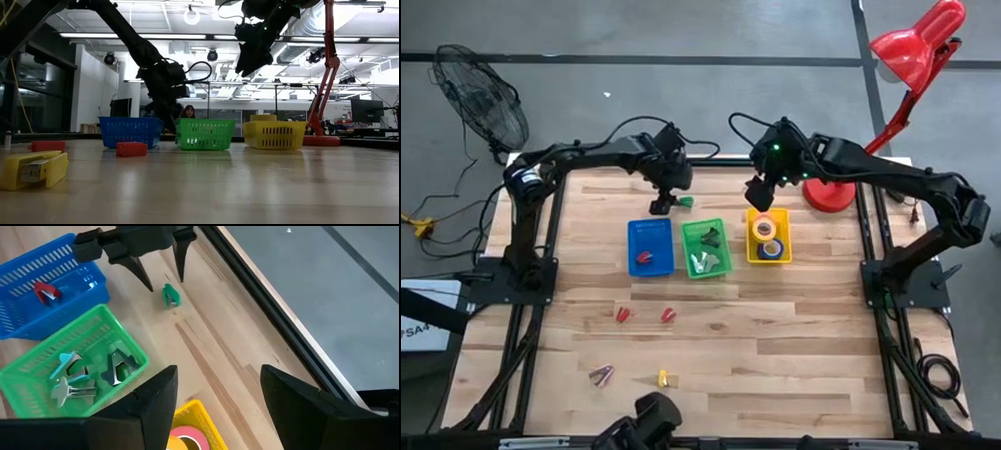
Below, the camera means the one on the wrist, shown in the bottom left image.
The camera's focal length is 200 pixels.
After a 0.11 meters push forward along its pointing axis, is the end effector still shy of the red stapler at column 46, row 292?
Yes
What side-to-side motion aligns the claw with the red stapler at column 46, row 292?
0.265 meters to the left
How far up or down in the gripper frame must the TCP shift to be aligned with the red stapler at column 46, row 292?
0.012 meters up
